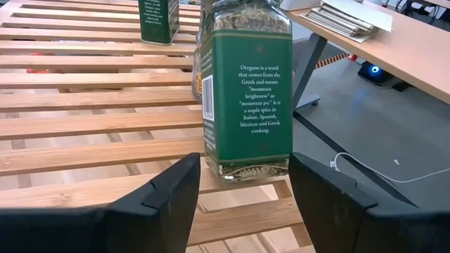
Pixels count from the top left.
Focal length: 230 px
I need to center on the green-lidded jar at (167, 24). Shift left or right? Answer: left
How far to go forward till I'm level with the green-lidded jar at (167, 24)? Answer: The green-lidded jar at (167, 24) is 0.15 m ahead.
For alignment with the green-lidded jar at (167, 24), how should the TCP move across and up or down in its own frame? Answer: Go 0.07 m to the left and 0.07 m up.
